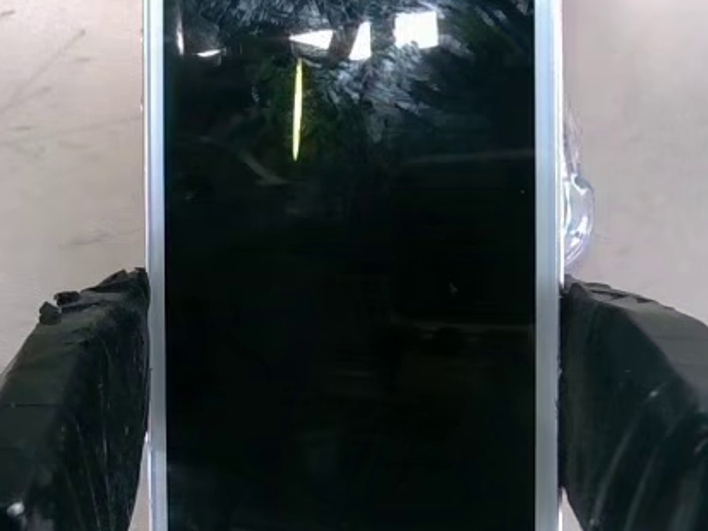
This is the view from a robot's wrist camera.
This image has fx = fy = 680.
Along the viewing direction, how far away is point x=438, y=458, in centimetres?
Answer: 9.0 centimetres
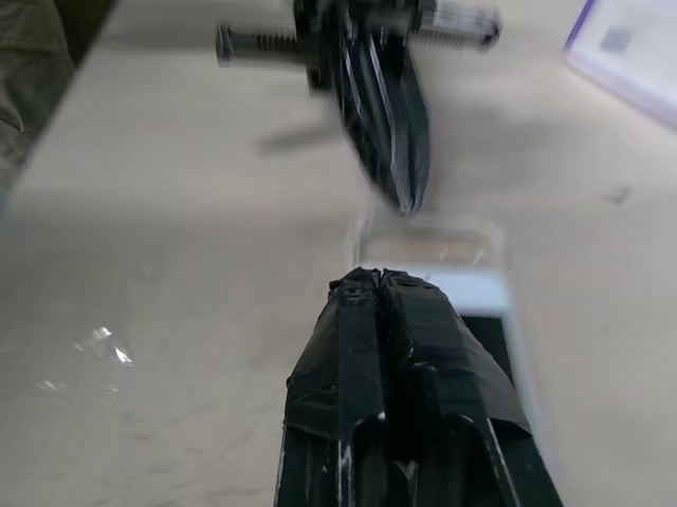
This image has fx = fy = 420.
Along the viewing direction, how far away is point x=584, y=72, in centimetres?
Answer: 23.8 centimetres
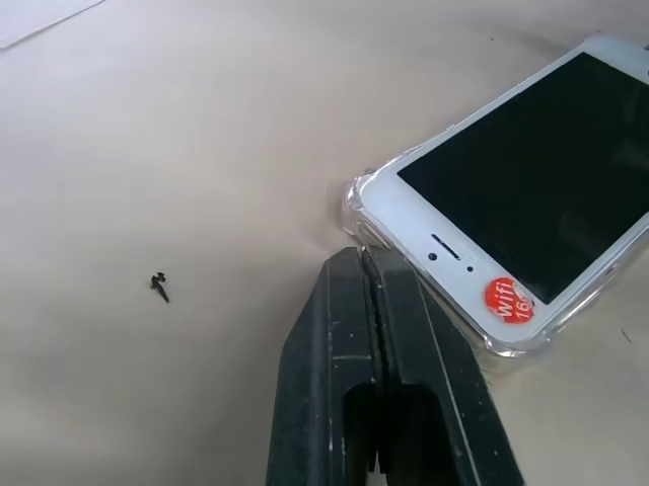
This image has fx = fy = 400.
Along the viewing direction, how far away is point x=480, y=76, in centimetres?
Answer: 14.3 centimetres
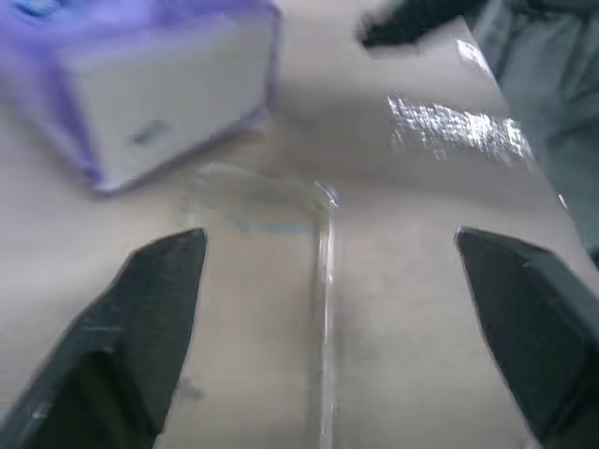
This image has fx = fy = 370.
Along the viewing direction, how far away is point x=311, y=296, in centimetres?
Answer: 13.8 centimetres
